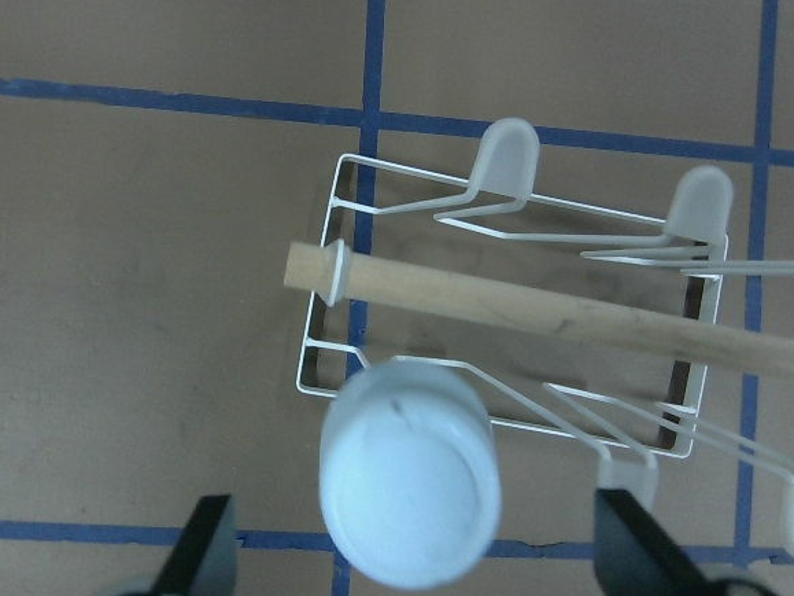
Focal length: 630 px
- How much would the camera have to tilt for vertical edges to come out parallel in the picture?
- 82 degrees
